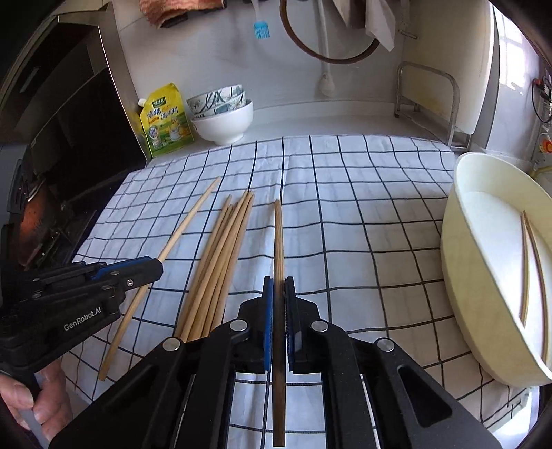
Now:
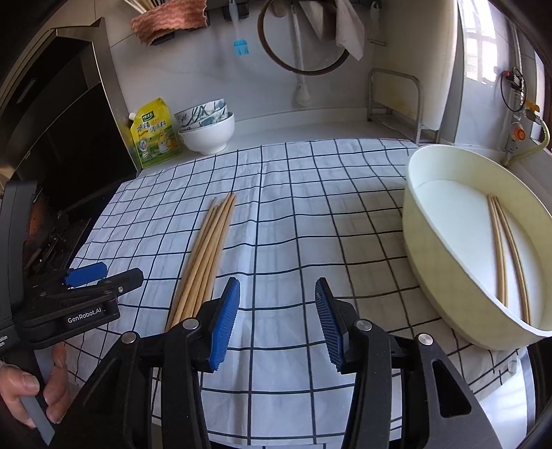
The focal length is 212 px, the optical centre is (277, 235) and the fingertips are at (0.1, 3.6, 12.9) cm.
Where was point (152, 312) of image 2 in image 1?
[155, 329]
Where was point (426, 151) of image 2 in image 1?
[469, 159]
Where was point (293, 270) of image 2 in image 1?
[319, 292]
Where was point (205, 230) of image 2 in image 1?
[218, 234]
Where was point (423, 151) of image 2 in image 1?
[467, 159]
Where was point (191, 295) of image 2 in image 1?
[200, 312]
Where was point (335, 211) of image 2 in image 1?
[368, 221]
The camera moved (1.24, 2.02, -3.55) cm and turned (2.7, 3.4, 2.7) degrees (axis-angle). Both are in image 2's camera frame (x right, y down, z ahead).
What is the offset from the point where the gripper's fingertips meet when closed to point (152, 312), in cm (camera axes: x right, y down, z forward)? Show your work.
In image 1: (155, 329)
Lens distortion: too large to triangulate
Depth ≈ 19.1 cm
Right of the camera ≈ -13.6 cm
Down from the camera ≈ 8.4 cm
From the fingertips = (right, down, depth) - fingertips = (-13.6, 8.4, 19.1) - (0.1, 3.6, 12.9) = (-13.7, 4.8, 6.2) cm
Between the fingers? no
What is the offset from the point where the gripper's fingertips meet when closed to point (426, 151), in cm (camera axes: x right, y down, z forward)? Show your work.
In image 1: (469, 159)
Lens distortion: too large to triangulate
Depth ≈ 21.1 cm
Right of the camera ≈ 19.6 cm
Down from the camera ≈ -11.0 cm
From the fingertips = (right, down, depth) - fingertips = (19.6, -11.0, 21.1) - (0.1, 3.6, 12.9) = (19.5, -14.6, 8.2) cm
Between the fingers? no
